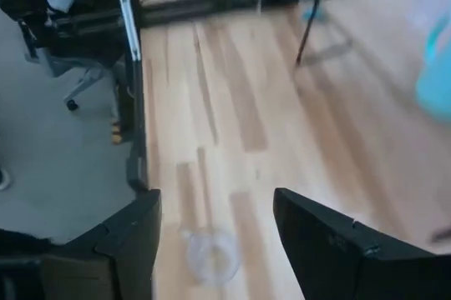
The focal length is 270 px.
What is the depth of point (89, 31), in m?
0.703
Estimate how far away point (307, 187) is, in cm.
46.4
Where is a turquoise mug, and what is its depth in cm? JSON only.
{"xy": [437, 84], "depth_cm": 31.5}
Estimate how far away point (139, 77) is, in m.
0.629
